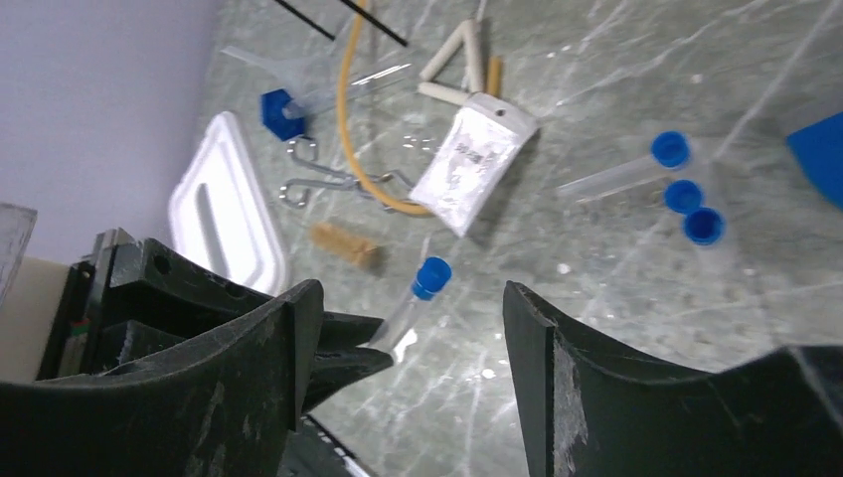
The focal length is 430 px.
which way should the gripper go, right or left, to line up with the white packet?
Right
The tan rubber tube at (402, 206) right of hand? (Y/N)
N
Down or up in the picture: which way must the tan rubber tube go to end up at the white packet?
Up
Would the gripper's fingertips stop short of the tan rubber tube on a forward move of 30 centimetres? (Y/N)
N
